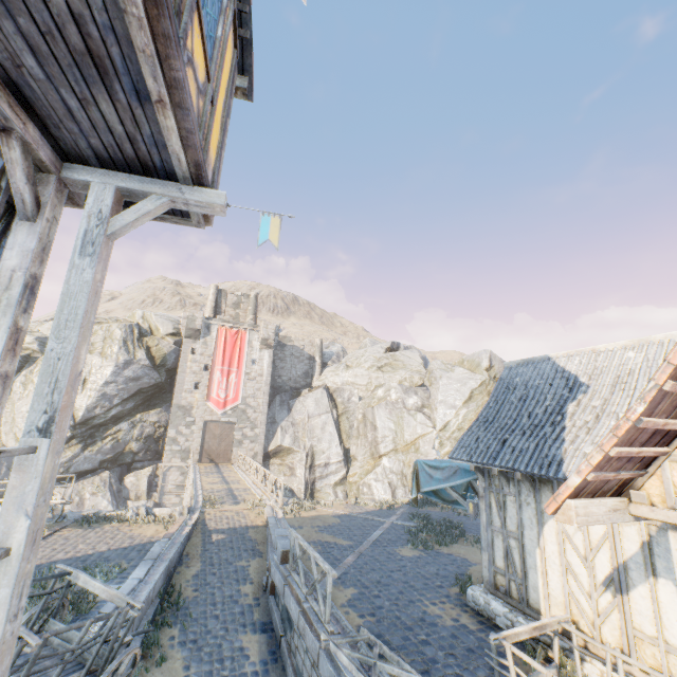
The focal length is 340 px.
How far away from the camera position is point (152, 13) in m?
2.45

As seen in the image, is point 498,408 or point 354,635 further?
point 498,408

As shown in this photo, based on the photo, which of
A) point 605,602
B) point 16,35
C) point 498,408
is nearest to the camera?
point 16,35

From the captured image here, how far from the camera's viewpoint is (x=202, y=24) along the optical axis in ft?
11.1

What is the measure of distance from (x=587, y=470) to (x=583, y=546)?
470 cm

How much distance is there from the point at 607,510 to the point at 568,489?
64 centimetres

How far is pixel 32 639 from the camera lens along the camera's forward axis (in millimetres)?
3848

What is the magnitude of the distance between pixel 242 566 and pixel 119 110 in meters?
13.4

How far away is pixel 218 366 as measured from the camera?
112 ft

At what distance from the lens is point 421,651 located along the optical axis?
657cm

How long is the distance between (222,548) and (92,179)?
43.7 feet

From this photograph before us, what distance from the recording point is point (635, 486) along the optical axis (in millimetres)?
3816

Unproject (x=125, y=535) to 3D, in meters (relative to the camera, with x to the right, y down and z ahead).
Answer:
(-7.57, 7.00, 12.02)

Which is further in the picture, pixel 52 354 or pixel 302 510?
pixel 302 510

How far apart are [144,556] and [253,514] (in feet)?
20.2

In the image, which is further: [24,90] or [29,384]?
[29,384]

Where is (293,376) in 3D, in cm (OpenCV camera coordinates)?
(-537, 448, 4041)

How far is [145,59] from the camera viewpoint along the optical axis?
2.71m

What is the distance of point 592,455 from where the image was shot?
339 centimetres

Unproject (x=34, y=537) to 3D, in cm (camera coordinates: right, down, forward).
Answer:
(-281, 184, 312)

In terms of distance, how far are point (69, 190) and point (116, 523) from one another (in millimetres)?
14111

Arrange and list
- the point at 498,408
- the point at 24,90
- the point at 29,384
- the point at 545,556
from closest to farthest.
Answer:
the point at 24,90 → the point at 545,556 → the point at 498,408 → the point at 29,384

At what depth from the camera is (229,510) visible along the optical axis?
16.0m
